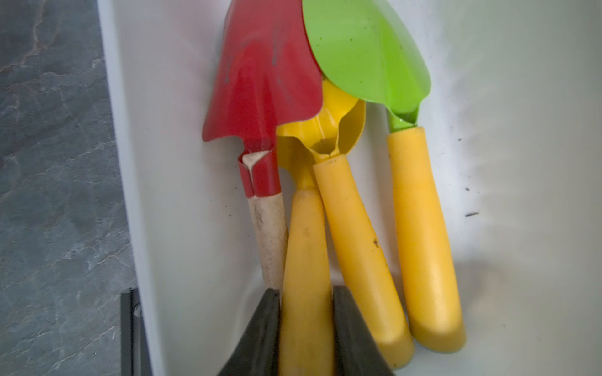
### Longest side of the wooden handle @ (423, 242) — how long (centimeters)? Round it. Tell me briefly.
My estimate is 10 cm.

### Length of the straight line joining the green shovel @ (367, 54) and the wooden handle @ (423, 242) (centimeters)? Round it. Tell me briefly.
They're about 9 cm apart.

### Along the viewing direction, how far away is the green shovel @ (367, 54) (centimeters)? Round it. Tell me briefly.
Somewhere near 10 cm.

